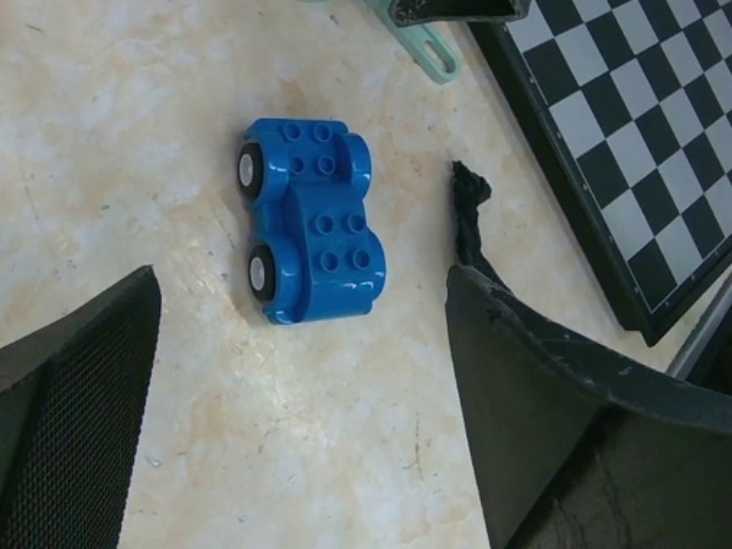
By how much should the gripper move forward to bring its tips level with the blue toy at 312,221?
approximately 8.5 centimetres
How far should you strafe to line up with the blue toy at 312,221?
right by 0.4 centimetres
